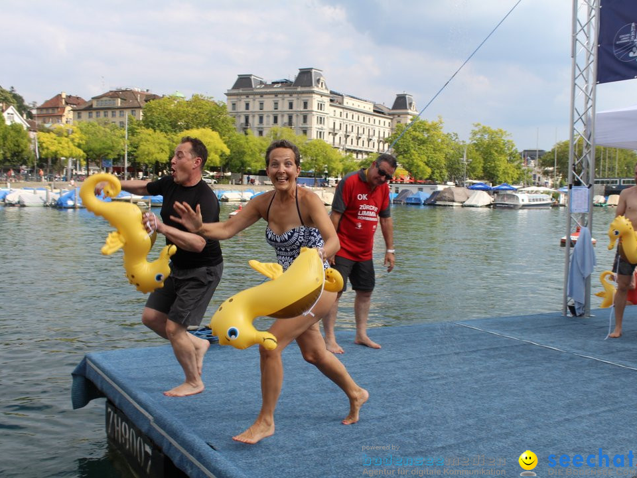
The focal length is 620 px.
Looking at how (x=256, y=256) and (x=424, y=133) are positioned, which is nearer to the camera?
(x=424, y=133)

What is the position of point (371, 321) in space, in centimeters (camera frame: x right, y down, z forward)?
(105, 165, 1235)

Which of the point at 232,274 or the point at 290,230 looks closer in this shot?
the point at 290,230

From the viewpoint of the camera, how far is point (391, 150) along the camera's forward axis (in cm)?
640

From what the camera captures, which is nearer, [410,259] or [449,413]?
[449,413]

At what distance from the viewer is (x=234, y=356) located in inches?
250

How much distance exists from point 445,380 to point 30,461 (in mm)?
3867

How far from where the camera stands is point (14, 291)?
14.7m

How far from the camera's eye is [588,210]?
359 inches

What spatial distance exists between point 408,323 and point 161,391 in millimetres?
7906

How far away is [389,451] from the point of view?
13.4 ft

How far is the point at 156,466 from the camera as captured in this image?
182 inches

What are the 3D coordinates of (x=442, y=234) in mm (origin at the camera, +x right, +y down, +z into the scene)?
(7262, -294, 36360)

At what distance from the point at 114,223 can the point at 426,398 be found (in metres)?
2.86

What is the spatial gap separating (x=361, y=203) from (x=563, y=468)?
3.62m

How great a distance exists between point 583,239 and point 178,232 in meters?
6.53

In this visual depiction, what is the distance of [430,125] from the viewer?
711cm

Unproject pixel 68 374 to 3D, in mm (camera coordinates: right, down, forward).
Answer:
(-3365, 1818, 8315)

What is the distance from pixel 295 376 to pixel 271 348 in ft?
6.55

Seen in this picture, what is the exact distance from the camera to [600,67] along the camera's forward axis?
8.89 meters

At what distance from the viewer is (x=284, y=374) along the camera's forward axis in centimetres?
575

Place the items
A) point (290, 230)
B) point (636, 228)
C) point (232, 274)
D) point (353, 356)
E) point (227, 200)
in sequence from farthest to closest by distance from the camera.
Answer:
point (227, 200)
point (232, 274)
point (636, 228)
point (353, 356)
point (290, 230)

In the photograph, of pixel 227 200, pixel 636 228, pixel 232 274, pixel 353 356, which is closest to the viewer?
pixel 353 356
